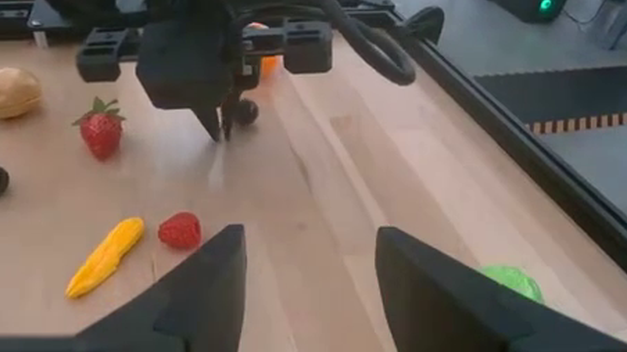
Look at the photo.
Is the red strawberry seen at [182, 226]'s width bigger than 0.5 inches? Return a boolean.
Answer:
true
